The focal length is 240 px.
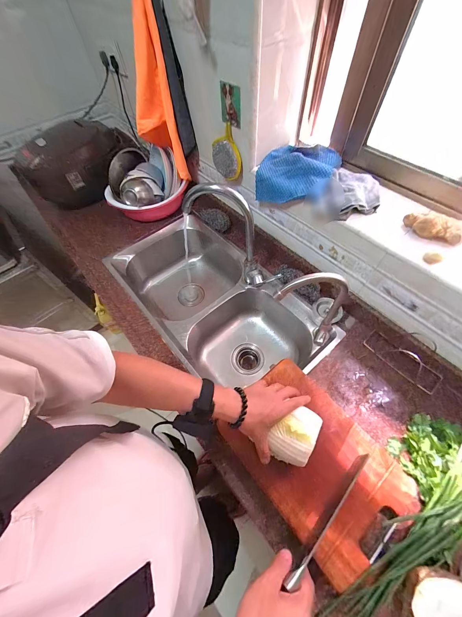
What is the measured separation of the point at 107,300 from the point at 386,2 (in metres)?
0.937

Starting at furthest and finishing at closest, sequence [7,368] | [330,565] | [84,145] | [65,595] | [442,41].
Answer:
[84,145]
[442,41]
[330,565]
[7,368]
[65,595]

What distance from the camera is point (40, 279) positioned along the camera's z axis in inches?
46.39

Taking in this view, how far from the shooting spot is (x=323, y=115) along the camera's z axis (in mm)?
713

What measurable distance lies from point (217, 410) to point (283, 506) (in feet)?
0.837

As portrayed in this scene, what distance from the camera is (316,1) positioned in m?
0.534

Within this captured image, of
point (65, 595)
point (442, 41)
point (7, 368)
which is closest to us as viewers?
point (65, 595)

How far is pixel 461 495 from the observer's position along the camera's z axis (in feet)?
1.497

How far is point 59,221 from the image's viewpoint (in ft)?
3.330

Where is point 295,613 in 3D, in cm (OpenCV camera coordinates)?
(7.4, 34.6, 27.4)

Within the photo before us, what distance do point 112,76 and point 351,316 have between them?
1.341 m

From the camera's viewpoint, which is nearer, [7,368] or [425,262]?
[7,368]

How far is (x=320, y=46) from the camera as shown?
1.844ft

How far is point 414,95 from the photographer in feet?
1.774

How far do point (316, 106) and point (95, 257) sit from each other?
85.2 centimetres

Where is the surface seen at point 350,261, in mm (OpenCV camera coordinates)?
(303, -118, 610)

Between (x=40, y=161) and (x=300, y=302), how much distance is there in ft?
3.567

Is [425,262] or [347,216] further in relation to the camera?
[347,216]

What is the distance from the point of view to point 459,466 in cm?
48.0

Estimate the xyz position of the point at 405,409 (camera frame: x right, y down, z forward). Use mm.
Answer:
(412, 240, 570)

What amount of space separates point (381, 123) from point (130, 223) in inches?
33.54

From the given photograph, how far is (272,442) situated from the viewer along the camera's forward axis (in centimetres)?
45.3

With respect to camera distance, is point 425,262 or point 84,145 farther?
point 84,145
